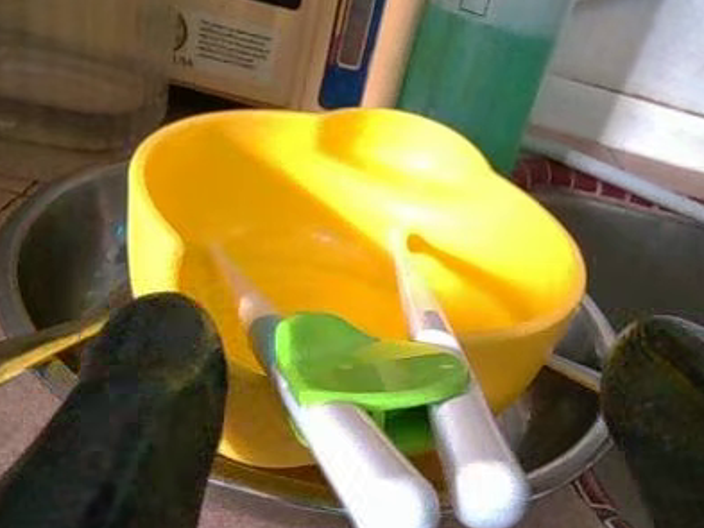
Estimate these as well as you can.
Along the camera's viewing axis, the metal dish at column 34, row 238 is 186 mm out.
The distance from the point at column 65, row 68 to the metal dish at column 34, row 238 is 108 mm.
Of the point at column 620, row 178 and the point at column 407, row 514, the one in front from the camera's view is the point at column 407, row 514.
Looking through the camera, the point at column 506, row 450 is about 76 mm away.
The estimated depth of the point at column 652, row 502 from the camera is 86 mm.
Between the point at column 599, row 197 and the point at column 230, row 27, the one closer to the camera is the point at column 230, row 27.
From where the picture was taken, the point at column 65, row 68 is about 269 mm away.
